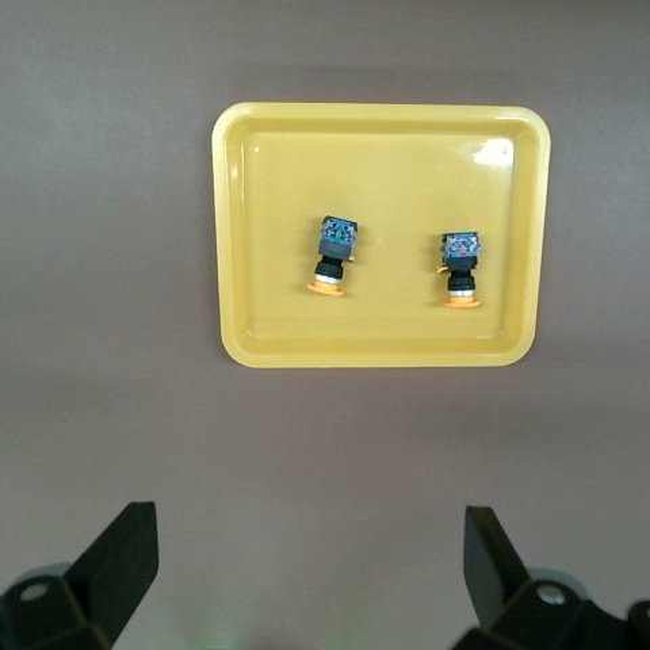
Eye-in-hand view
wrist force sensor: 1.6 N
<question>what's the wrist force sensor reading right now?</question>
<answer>the wrist force sensor reads 1.6 N.</answer>
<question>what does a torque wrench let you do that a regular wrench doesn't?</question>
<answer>it lets you tighten a bolt to a specific torque.</answer>
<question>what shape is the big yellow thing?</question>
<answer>rectangle with rounded corners</answer>
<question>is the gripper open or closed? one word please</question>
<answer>open</answer>
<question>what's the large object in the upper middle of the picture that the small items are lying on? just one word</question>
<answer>tray</answer>
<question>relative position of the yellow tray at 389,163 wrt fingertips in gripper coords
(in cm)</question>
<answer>Right 5.5 centimetres, then up 18.4 centimetres, then forward 40.2 centimetres.</answer>
